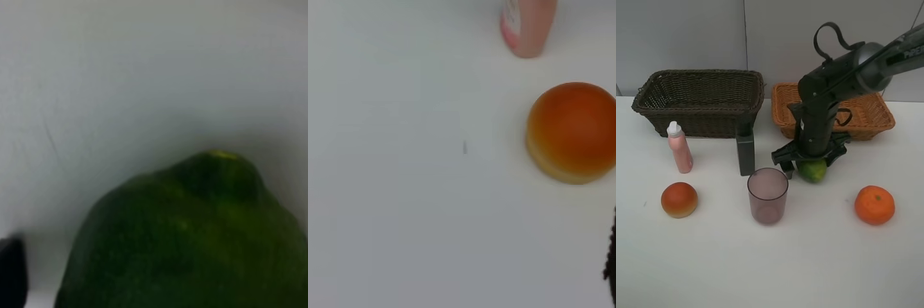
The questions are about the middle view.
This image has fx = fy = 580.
From the image, the width of the bun @ (576, 133) is estimated at 2.6 in.
Looking through the camera, the bun @ (576, 133) is about 15.2 in away.
